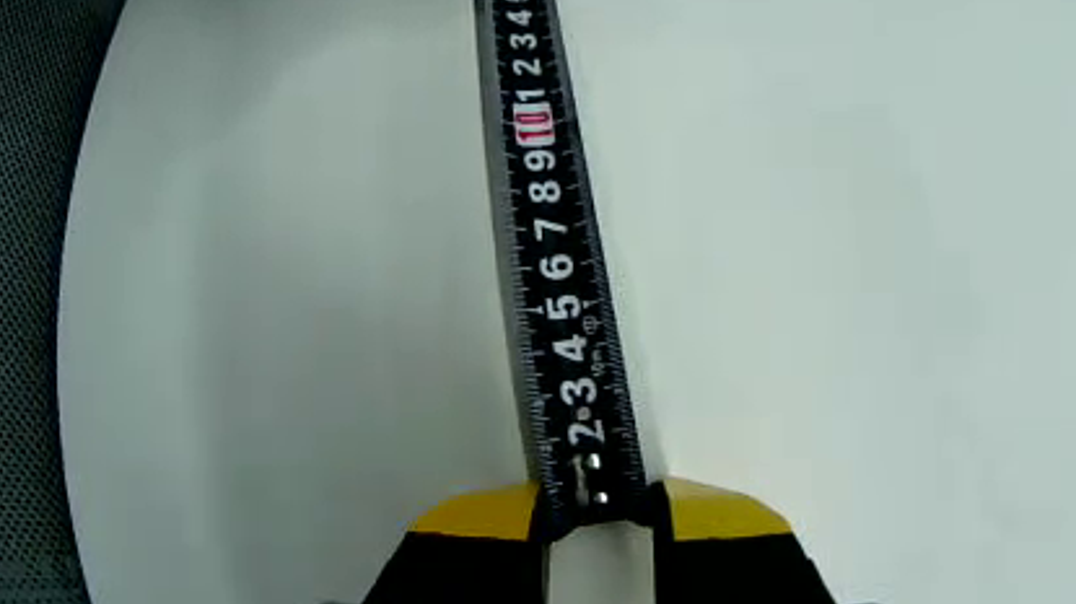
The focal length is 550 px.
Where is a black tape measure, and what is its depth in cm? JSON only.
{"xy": [558, 307], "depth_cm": 12.4}
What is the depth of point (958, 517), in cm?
11.9
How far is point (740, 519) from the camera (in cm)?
8.6
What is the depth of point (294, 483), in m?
0.125
